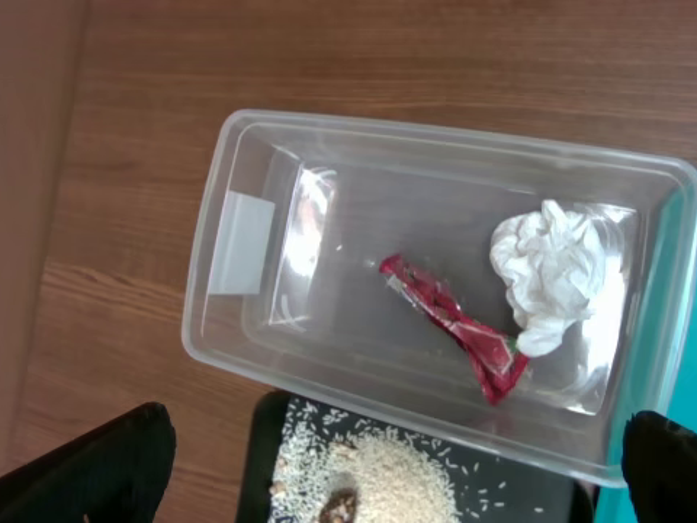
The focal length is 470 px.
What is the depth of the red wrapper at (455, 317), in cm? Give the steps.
Real size ≈ 12.1 cm
Edges: (410, 264), (514, 386)
Size in pixels = sqrt((514 - 410)^2 + (386 - 264)^2) = 160 px
Depth = focal length * real size / size in pixels = 470 * 12.1 / 160 = 35.5 cm
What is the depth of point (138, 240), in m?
0.500
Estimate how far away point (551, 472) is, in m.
0.360
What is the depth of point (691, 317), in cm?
33.8
